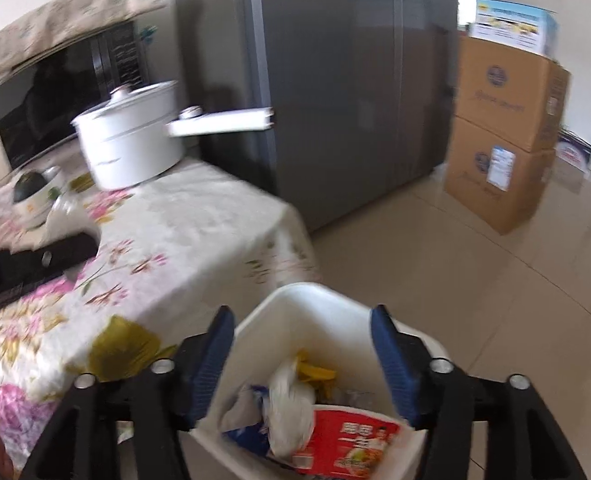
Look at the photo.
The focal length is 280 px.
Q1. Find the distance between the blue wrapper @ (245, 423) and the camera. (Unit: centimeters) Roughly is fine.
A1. 29 cm

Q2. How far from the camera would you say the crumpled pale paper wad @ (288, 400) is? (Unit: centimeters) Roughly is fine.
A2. 30 cm

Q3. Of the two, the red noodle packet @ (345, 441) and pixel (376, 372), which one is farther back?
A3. pixel (376, 372)

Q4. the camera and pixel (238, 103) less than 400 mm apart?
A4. no

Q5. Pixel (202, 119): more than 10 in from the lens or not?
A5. yes

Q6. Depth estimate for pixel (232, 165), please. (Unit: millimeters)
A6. 763 mm

